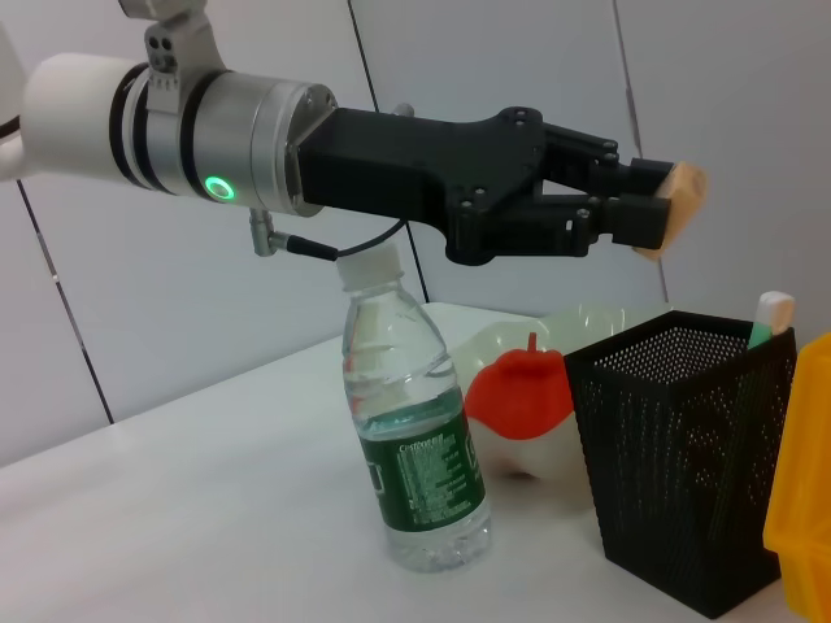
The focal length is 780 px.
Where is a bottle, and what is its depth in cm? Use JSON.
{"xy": [399, 373], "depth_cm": 39.7}
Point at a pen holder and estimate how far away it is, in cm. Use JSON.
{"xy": [679, 408], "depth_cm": 31.4}
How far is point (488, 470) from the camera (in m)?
0.507
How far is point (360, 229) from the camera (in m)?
0.970
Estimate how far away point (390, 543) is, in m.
0.442
